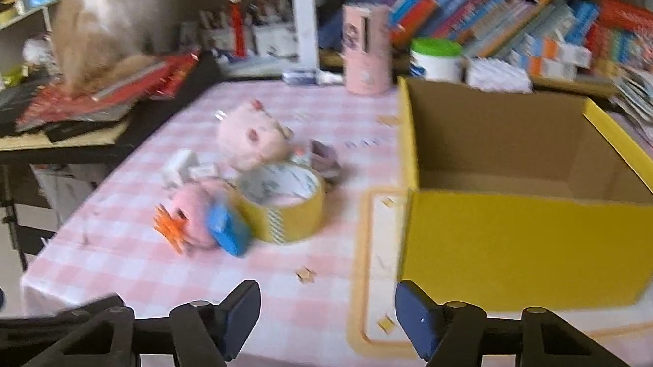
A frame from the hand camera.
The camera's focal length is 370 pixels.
**If a level laser beam moves downward across the image from its top, which of the pink pig plush at pixel (252, 138) or the tape roll at pixel (276, 222) does it cross first?**
the pink pig plush

**Using top-left origin pixel coordinates, which of the pink pig plush at pixel (252, 138) or the tape roll at pixel (276, 222) has the minimum vertical coordinate?**
the pink pig plush

**If air were blown at the yellow box at pixel (535, 203) from the outside inward toward the photo's middle, which way would the yellow box at pixel (535, 203) be pushed, left or right?**
left

**Measuring x from the photo's centre, increasing to the left, is the yellow box at pixel (535, 203)'s horizontal error positive or negative?**
negative

